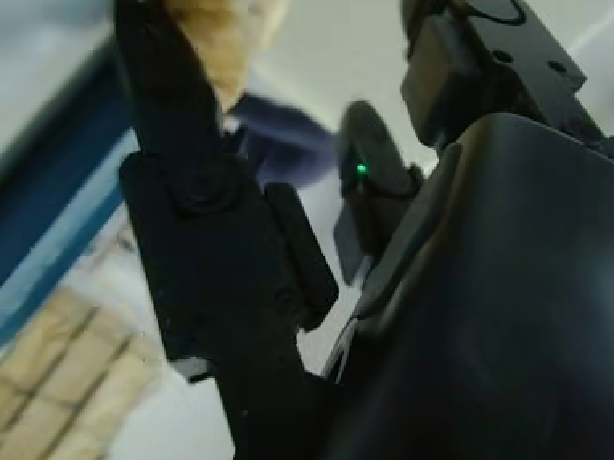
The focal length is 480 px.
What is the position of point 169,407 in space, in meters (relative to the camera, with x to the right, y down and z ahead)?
(-0.911, 1.183, 3.304)

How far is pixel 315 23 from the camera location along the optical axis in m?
0.28

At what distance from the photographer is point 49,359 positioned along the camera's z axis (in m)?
3.14

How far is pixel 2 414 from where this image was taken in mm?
3038

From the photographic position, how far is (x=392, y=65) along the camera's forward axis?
294mm

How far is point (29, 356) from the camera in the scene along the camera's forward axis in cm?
309.4

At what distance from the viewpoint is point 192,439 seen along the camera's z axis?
3319 millimetres

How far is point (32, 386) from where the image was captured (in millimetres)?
3112

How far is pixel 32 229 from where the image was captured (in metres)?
0.12

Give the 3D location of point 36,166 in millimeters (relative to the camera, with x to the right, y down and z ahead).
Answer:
(-68, -16, 125)

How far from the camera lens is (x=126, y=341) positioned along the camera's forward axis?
3.32 meters
